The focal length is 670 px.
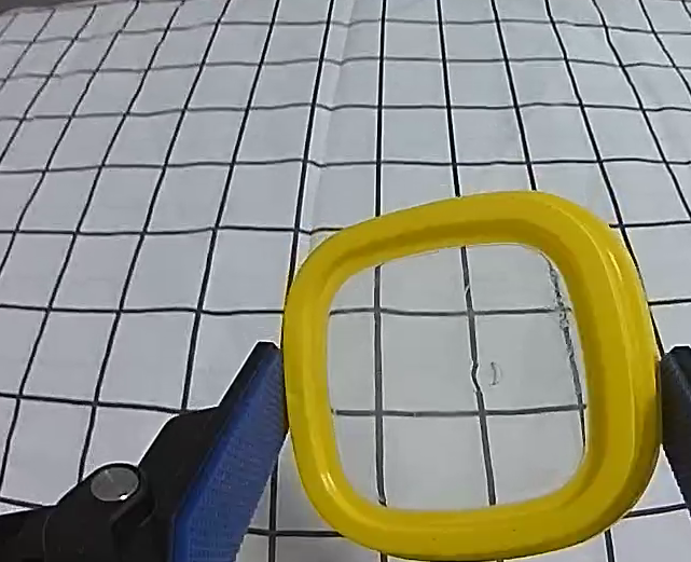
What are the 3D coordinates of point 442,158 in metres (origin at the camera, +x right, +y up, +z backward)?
(0.050, 0.063, -0.335)

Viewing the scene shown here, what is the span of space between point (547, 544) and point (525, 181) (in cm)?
24.8

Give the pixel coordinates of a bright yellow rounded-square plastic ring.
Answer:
[474,377]

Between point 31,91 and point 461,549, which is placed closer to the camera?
point 461,549

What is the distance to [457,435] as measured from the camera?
24.0 cm

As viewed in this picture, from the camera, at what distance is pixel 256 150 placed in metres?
0.346

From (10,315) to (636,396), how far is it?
0.926ft

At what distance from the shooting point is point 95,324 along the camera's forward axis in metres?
0.283

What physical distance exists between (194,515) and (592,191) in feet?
0.930

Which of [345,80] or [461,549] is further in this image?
[345,80]

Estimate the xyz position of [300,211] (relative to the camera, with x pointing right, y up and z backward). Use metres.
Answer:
(-0.022, 0.032, -0.315)

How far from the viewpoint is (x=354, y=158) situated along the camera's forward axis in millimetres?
338

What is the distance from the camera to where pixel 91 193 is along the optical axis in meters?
0.335

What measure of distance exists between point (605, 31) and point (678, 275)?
8.49 inches

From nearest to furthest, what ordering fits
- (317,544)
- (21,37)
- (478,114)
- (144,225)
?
(317,544)
(144,225)
(478,114)
(21,37)

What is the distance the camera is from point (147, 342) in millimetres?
276

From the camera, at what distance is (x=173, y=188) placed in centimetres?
33.2

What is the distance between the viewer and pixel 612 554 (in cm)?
20.4
